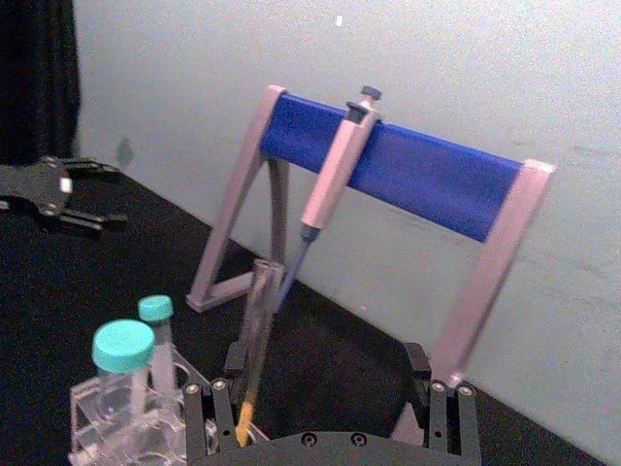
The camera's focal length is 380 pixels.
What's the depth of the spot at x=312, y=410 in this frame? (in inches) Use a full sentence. From the viewpoint of this photo, the spot at x=312, y=410 is 15 in away.
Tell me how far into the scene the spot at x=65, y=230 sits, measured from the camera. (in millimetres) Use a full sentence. The spot at x=65, y=230 appears at a camera distance of 370 mm.
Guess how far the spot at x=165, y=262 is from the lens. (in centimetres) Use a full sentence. The estimated depth of the spot at x=165, y=262 from the camera is 55 cm.
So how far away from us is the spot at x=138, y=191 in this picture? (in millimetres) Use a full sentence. The spot at x=138, y=191 sits 770 mm from the camera.
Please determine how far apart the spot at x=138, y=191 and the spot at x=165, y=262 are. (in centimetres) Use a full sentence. The distance from the spot at x=138, y=191 to the spot at x=165, y=262 is 29 cm.
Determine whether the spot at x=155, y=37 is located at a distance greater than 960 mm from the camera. No
